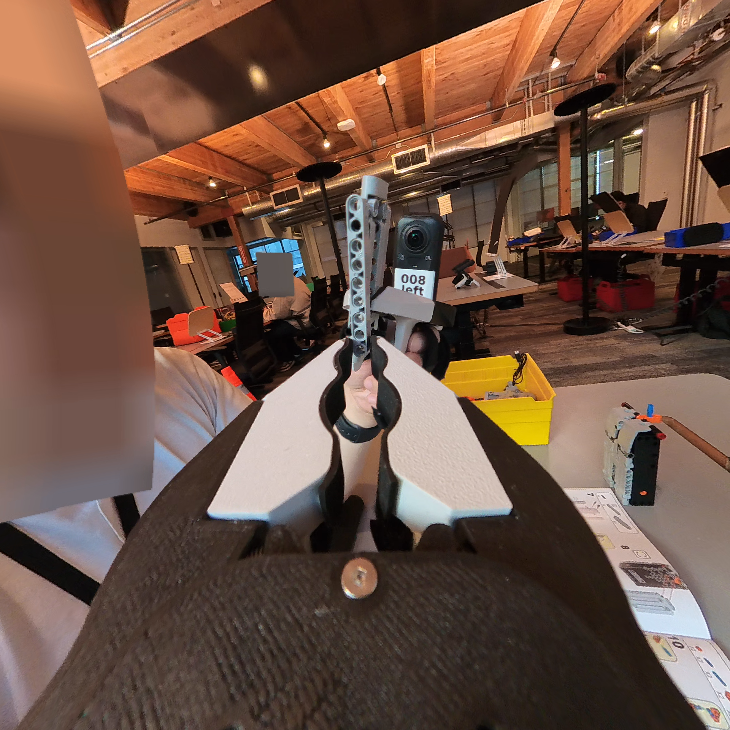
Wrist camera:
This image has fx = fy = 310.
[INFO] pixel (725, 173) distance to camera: 5.5 ft
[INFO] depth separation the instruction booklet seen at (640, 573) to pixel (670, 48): 11.0 ft
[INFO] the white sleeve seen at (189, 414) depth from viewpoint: 1.3 ft
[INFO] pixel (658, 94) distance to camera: 15.8 ft
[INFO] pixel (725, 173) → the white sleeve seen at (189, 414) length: 9.1 ft
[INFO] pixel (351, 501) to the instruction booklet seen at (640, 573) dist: 1.1 ft
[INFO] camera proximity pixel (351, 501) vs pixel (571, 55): pixel (351, 501)
